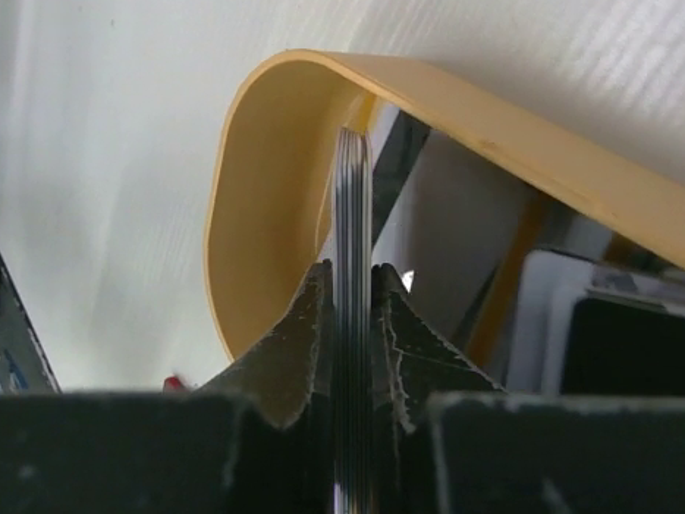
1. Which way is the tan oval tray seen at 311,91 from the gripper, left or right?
Left
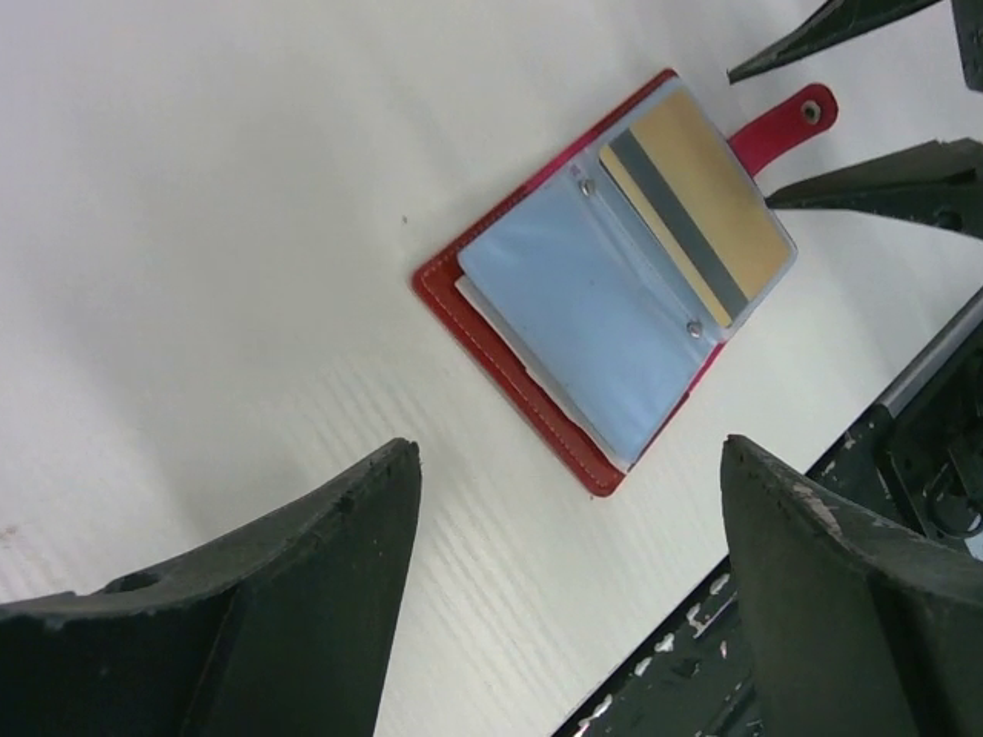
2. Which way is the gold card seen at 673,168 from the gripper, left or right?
Right
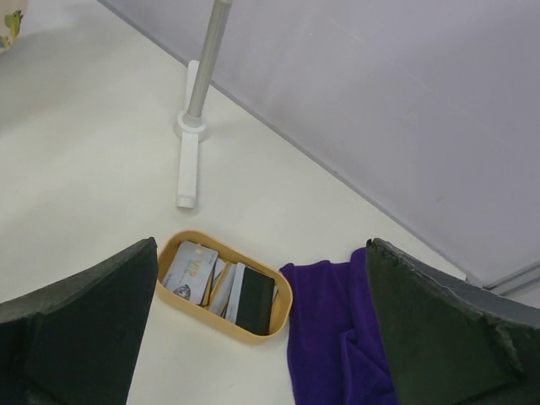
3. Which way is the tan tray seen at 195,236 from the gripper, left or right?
Left
